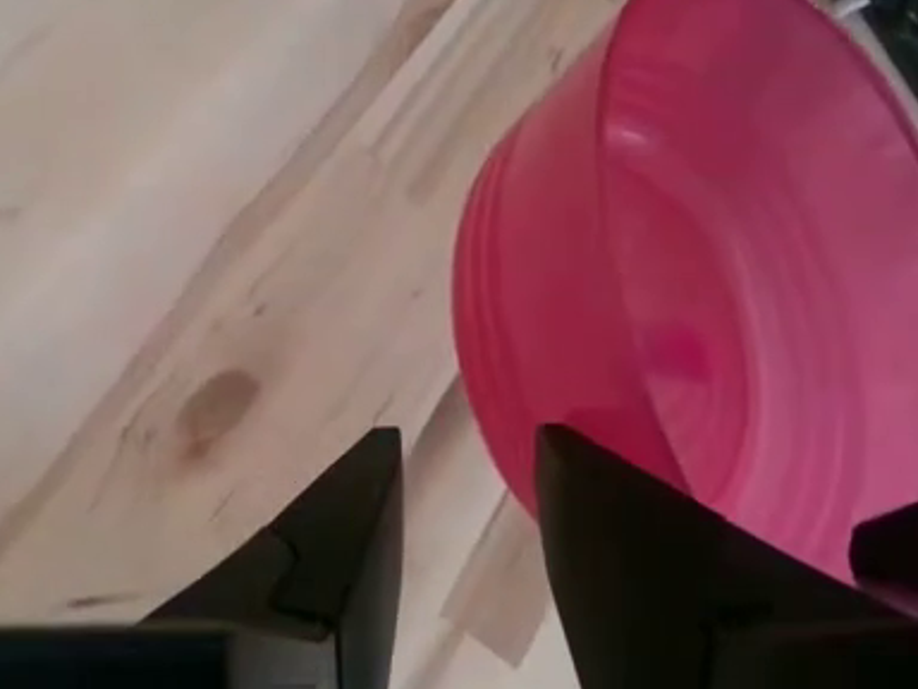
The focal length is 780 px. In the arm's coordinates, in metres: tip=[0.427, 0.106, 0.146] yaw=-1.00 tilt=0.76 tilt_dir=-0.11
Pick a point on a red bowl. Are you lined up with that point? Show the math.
Red bowl: pixel (718, 288)
Where the gripper would land if lowered vertically: (183, 479)
Offset right in the image ≈ 0.081 m
Offset up in the image ≈ 0.041 m
Image right, in the arm's axes = (cos(yaw), sin(yaw)) = (cos(-1.00), sin(-1.00)) = (0.540, -0.841)
Image up, in the arm's axes = (-sin(yaw), cos(yaw)) = (0.841, 0.540)
Move = offset right * image right + offset up * image up = 0.081 * (0.540, -0.841) + 0.041 * (0.841, 0.540) = (0.078, -0.046) m
Target = tip + move = (0.427, 0.106) + (0.078, -0.046) = (0.505, 0.060) m
Length of the move = sqrt(0.078^2 + (-0.046)^2) = 0.091 m
Lined up (within 0.02 m)? 0.091 >= 0.02, so no
